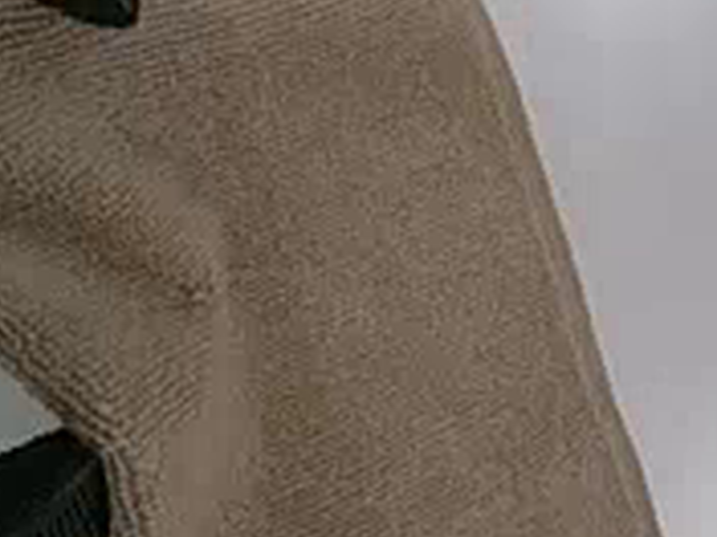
Quick one: depth of the spot at <405, 103>?
Options: 46.3cm | 87.5cm | 24.6cm
Answer: 24.6cm
Estimate the distance from the camera to the spot at <336, 307>.
Options: 12.6cm | 23.7cm
Answer: 23.7cm
Say the depth of the spot at <389, 156>.
Options: 50.2cm | 24.4cm
Answer: 24.4cm
how far the spot at <433, 486> from the spot at <405, 103>
Options: 4.5cm | 3.0cm | 10.6cm | 7.0cm
Answer: 10.6cm
